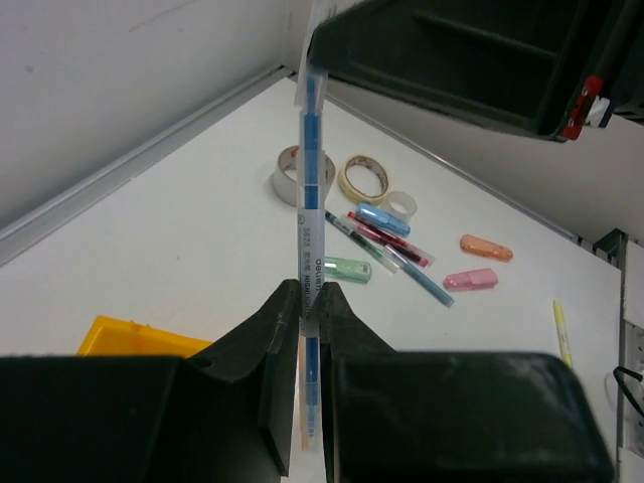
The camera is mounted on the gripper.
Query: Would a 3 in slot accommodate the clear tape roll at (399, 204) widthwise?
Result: yep
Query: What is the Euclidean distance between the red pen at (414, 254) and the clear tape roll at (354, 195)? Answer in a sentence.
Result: The distance separating the red pen at (414, 254) and the clear tape roll at (354, 195) is roughly 4.9 in.
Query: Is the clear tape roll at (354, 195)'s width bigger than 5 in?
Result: nope
